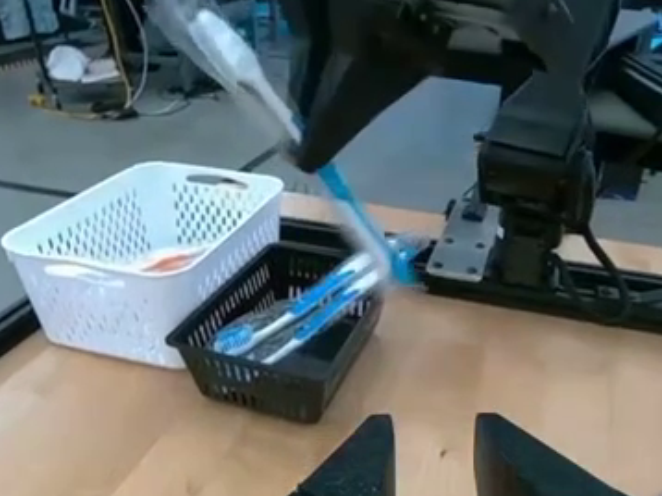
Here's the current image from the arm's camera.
[request] Which is in closer range of the fingertips, the black basket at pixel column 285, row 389 or the blue-bristled toothbrush at pixel column 330, row 313?
[reply] The black basket
